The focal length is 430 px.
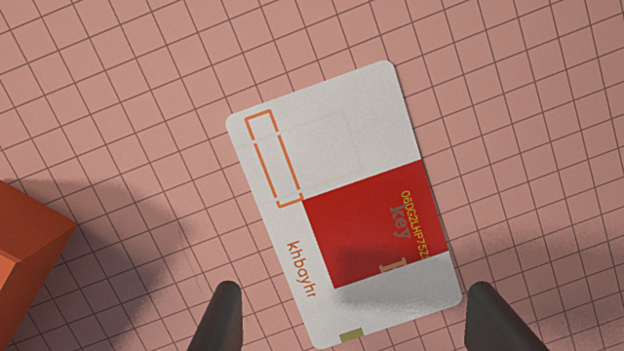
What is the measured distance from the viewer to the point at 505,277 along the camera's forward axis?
0.147 meters

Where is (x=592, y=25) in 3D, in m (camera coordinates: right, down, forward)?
(0.084, -0.045, 0.129)

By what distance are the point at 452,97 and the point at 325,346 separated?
9.4cm

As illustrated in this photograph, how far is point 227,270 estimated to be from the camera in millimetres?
143

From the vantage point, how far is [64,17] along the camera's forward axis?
125 millimetres

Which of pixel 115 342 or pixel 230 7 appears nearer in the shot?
pixel 230 7

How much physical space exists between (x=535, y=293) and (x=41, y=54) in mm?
176

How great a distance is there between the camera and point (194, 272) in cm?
14.3

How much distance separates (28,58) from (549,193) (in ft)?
0.546

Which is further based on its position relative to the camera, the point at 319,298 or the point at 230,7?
the point at 319,298

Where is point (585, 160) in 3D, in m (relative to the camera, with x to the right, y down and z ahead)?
(0.088, -0.005, 0.139)

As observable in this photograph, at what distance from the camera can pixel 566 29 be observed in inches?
5.10

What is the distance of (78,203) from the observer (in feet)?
0.449

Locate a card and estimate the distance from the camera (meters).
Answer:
(347,204), 0.139 meters

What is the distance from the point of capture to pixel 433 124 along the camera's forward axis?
13.5 centimetres

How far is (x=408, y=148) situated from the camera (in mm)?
135

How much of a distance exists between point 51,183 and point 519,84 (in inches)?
5.86
